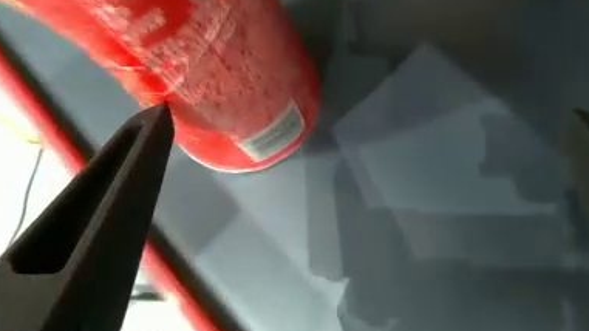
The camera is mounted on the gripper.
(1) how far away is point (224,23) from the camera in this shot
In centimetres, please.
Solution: 13 centimetres
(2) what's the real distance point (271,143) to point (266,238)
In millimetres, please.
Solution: 46 millimetres
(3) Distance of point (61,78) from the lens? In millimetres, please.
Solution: 263 millimetres
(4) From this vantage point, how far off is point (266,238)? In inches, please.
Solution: 9 inches
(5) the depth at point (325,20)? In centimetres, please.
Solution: 25 centimetres
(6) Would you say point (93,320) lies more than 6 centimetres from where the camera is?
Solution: yes
